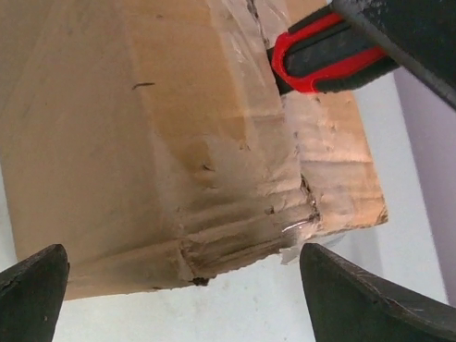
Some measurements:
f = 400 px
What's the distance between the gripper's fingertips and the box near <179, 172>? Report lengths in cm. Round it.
4
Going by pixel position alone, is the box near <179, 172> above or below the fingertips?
above
